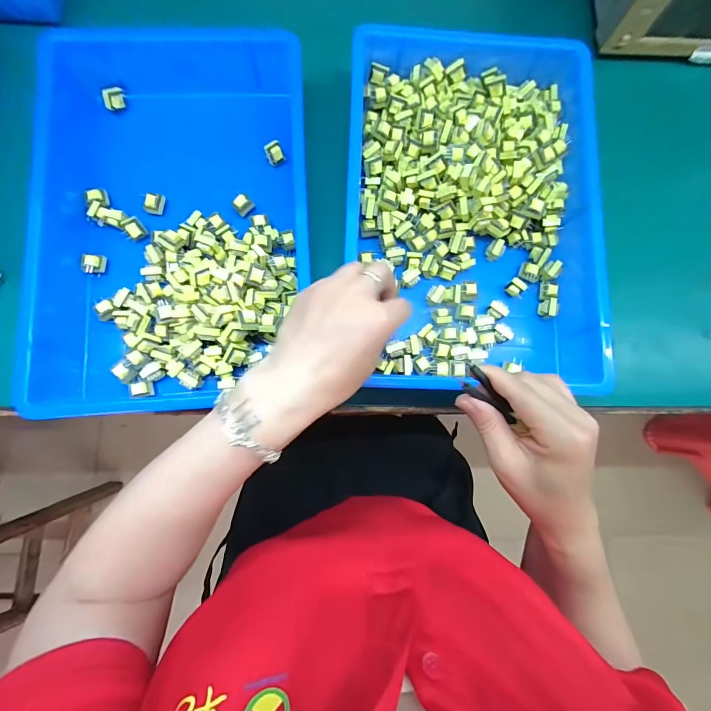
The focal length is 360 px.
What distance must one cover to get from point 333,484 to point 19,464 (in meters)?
1.054

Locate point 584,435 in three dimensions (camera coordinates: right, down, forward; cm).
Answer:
(14.2, 5.0, 22.0)

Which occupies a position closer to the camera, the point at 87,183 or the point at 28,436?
the point at 87,183

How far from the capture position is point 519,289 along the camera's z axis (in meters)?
0.368

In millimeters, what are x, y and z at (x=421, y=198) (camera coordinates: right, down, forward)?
(68, -162, 367)

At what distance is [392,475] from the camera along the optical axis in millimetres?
499

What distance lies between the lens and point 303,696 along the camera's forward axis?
166mm

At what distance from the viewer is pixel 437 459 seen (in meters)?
0.487

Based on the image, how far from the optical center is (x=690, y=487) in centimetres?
103.0

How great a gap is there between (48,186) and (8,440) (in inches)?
41.15

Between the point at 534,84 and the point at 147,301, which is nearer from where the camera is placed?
the point at 147,301

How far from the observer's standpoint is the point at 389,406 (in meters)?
0.368

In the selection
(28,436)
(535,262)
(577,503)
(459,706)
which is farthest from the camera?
(28,436)

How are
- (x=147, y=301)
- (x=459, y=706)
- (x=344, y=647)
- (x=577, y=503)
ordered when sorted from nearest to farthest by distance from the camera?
1. (x=459, y=706)
2. (x=344, y=647)
3. (x=577, y=503)
4. (x=147, y=301)

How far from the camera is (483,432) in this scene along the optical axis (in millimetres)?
257

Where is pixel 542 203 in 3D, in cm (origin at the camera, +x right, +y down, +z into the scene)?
(18.6, -15.2, 35.5)

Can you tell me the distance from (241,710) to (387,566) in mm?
105

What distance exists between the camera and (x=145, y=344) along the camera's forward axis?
1.102 feet

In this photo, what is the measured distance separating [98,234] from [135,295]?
0.083m

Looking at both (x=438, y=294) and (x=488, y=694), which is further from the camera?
(x=438, y=294)

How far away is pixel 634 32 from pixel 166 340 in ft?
2.014

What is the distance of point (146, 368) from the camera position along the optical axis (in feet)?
1.125

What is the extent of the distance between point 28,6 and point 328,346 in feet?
1.711
